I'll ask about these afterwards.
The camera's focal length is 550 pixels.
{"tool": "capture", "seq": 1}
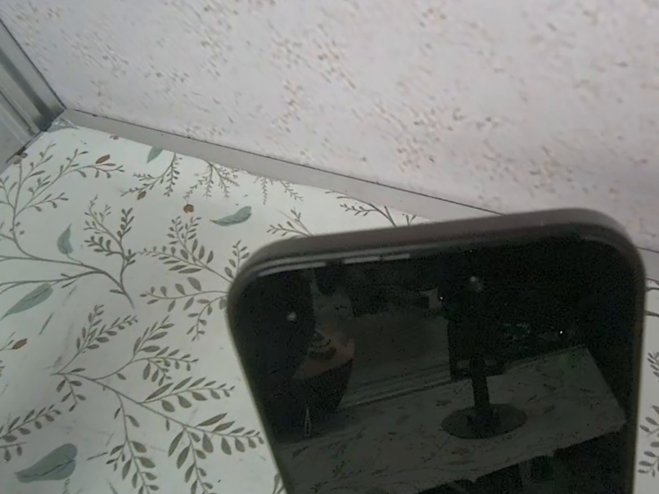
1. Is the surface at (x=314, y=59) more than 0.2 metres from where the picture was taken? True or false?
true
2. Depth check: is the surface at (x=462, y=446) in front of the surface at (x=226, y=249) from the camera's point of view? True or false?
true
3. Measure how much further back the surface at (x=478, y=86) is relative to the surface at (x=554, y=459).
0.206 metres
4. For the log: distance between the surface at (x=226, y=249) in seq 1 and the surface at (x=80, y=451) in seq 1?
0.132 metres
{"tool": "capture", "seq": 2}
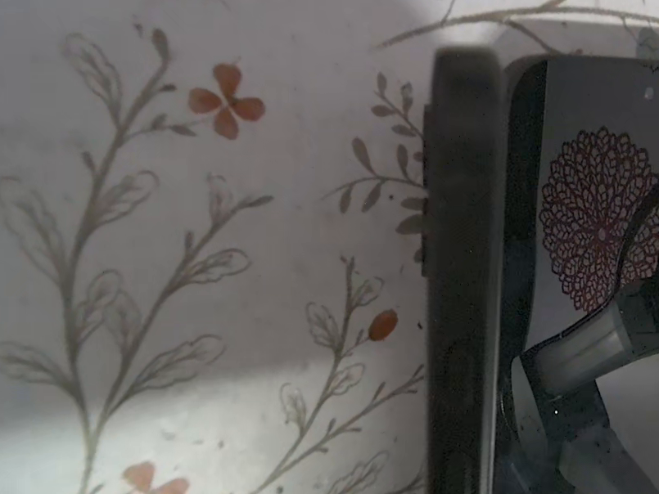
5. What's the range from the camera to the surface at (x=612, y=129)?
0.125 metres
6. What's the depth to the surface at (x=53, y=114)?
0.104 metres
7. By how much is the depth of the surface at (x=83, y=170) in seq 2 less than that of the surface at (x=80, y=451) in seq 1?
0.219 metres
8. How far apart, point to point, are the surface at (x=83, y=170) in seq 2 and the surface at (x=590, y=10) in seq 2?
0.115 metres
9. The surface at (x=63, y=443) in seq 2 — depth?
0.116 metres
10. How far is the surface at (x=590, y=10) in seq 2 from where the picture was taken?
0.127 metres
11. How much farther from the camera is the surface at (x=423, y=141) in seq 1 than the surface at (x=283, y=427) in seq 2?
0.232 metres
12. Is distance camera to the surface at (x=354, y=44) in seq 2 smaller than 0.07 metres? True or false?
false
